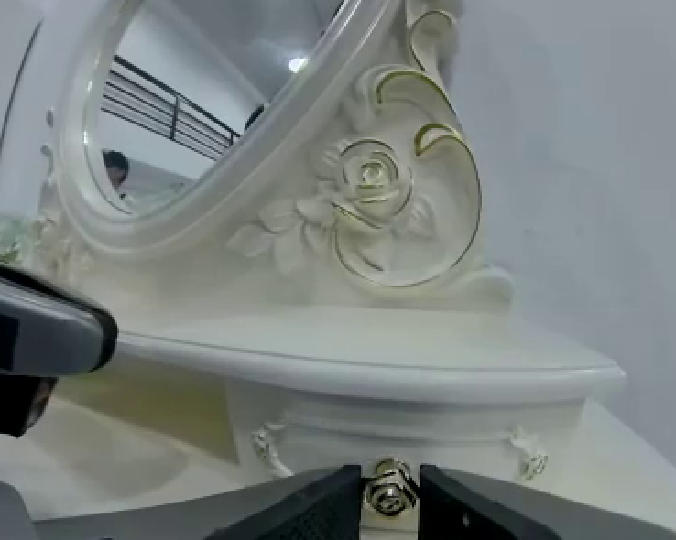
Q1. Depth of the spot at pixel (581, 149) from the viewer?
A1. 18.0 cm

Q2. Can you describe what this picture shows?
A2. A gripper is holding the knob on the front of an ornate white dresser, which has a mirror and carved flower decoration with gold trim.

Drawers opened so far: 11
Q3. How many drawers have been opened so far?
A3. So far, 11 drawers have been opened.

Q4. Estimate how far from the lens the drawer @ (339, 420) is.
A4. 9.4 cm

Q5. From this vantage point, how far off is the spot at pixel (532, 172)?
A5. 19.2 cm

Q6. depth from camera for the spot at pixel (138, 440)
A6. 17.5 cm

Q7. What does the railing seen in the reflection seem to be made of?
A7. Dark metal, it seems

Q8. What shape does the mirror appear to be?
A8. The mirror looks oval, with a curved frame around it.

